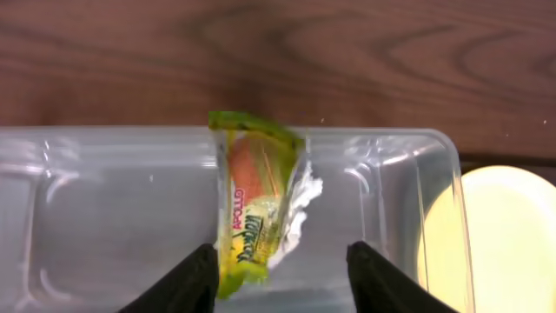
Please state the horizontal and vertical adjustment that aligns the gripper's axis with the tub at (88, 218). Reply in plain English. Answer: To line the gripper up with the tub at (88, 218) in its own frame, it should move 16 centimetres left and 8 centimetres down.
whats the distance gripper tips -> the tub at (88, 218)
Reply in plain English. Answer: The straight-line distance between the gripper tips and the tub at (88, 218) is 22 centimetres.
